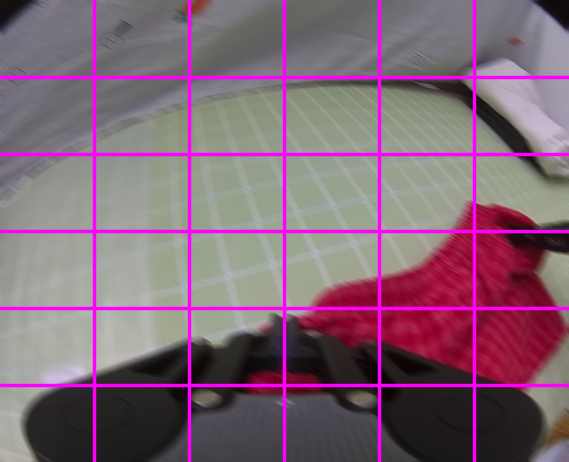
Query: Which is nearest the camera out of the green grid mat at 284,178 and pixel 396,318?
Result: pixel 396,318
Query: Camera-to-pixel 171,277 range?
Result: ~0.212 m
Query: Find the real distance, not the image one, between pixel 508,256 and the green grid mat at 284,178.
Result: ~0.246 m
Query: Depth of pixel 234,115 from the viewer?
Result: ~0.352 m
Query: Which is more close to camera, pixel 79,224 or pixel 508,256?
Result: pixel 508,256
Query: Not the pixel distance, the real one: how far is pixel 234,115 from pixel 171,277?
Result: ~0.270 m
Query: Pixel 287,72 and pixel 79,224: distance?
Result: ~0.421 m
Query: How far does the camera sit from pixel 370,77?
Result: ~0.433 m
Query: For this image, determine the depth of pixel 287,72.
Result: ~0.401 m
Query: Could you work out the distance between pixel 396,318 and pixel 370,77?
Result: ~0.499 m
